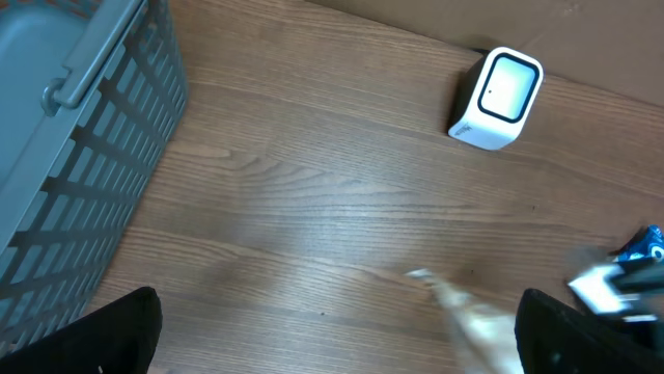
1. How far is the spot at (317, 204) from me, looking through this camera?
Approx. 0.476 m.
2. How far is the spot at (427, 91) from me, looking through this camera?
Approx. 0.532 m.
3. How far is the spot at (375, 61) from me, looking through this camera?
Approx. 0.522 m.
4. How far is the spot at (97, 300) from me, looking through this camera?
Approx. 0.410 m.
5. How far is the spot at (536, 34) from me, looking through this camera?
Approx. 0.503 m.
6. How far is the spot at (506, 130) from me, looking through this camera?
Approx. 0.477 m.
